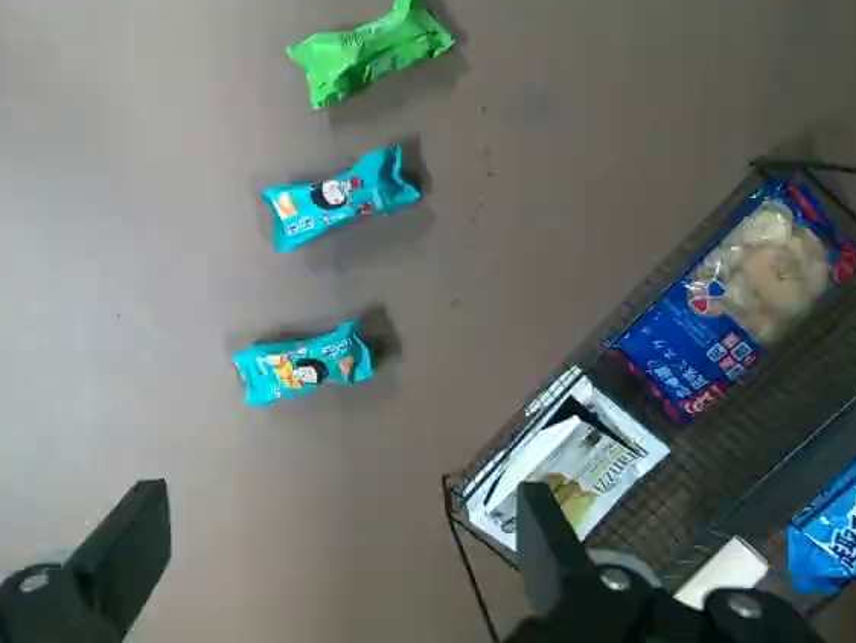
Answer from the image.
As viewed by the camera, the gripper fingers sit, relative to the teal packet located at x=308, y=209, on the right.
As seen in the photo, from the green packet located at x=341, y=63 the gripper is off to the right.
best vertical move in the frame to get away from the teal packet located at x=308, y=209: down
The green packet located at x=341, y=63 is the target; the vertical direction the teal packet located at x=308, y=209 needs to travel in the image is up.
